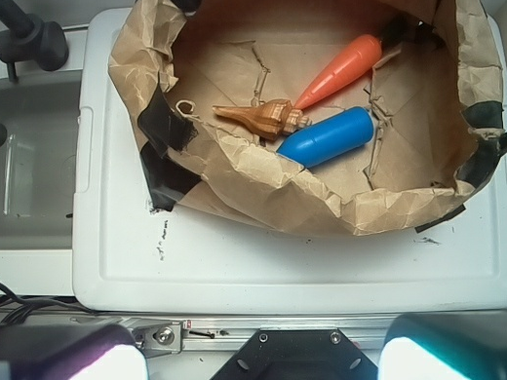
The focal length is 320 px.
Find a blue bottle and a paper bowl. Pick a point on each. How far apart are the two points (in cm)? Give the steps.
Blue bottle: pixel (331, 136), depth ≈ 26.8 cm
Paper bowl: pixel (249, 175), depth ≈ 18.2 cm
Offset in the image plane ≈ 8.3 cm
Depth offset = 26.8 - 18.2 = 8.6 cm
Straight-line distance = √(offset in the image plane² + depth offset²) = √(8.3² + 8.6²) = 12.0 cm
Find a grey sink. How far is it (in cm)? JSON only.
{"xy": [13, 175], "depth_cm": 30.6}
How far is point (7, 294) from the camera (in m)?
0.295
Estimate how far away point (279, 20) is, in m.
0.299
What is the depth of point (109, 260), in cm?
28.9
